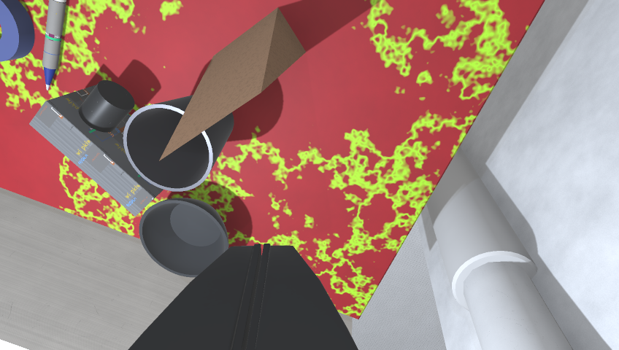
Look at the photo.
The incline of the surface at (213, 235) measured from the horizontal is 0°.
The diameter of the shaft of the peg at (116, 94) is 0.03 m.
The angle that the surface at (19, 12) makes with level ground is 90°.
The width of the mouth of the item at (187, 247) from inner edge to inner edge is 0.09 m.
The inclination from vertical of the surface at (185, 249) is 32°.
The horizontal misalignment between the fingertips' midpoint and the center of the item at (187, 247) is 0.24 m.
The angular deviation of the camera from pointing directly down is 26°.
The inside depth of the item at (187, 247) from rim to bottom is 0.03 m.
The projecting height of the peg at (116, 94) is 0.03 m.
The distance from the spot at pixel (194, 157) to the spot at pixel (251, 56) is 0.14 m.
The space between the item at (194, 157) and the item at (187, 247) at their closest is 0.05 m.
